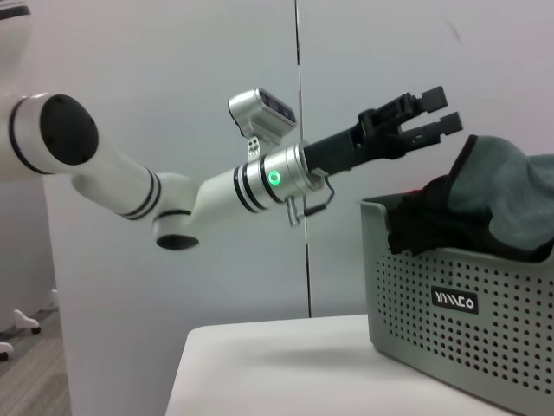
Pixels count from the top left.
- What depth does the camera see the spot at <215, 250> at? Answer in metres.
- I'd say 0.822 metres.
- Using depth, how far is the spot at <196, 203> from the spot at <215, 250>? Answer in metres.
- Approximately 0.260 metres.
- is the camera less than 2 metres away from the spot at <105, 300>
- Yes
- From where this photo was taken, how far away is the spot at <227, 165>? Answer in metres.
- 0.812 metres, roughly.
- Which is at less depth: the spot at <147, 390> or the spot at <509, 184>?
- Pretty sure it's the spot at <509, 184>.
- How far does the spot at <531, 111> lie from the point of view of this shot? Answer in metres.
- 0.834 metres.
